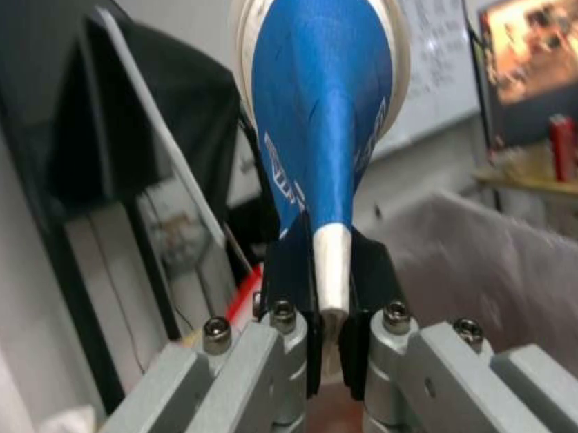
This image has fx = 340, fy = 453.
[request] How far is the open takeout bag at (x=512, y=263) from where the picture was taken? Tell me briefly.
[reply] Approximately 26.7 centimetres.
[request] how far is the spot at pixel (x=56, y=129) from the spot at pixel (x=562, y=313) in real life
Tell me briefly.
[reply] approx 96.8 centimetres
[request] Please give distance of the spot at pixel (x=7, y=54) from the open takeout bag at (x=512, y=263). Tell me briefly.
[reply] 92.7 centimetres
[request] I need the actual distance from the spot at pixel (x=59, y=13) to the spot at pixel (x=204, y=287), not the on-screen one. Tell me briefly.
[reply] I get 117.9 centimetres.
